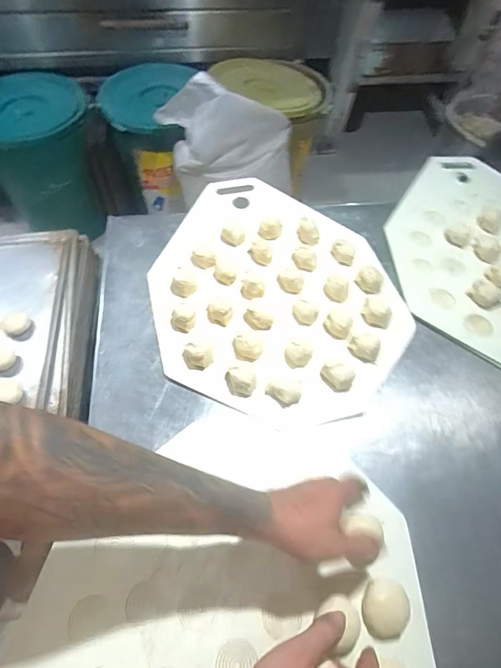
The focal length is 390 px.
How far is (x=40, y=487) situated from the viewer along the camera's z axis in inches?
10.84

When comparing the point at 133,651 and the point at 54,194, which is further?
the point at 54,194

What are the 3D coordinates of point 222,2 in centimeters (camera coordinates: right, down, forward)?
(-9.7, -113.5, 134.7)

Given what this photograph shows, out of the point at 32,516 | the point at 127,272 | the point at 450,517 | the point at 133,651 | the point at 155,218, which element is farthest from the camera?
the point at 155,218

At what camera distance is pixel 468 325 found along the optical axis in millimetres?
623

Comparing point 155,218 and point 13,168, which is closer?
point 155,218

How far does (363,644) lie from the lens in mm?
403

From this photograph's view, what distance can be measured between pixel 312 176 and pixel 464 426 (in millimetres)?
1757

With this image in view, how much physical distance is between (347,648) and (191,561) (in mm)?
183

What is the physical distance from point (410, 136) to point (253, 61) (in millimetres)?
839

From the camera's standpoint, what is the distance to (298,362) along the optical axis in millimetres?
565

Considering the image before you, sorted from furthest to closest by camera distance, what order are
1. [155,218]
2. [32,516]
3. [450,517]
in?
[155,218], [450,517], [32,516]

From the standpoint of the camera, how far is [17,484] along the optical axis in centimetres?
27.1

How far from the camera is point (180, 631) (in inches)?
16.26

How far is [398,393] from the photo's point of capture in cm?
57.0

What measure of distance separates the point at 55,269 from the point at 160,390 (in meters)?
0.451

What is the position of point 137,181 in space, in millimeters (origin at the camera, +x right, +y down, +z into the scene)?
(-434, -588, 1512)

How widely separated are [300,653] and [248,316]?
0.408 metres

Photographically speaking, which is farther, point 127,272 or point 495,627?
point 127,272

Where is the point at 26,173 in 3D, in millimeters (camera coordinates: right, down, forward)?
(-866, -621, 1519)

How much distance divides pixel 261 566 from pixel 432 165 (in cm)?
79.8

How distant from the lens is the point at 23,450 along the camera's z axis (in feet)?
0.901

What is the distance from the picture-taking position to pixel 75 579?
0.423 m
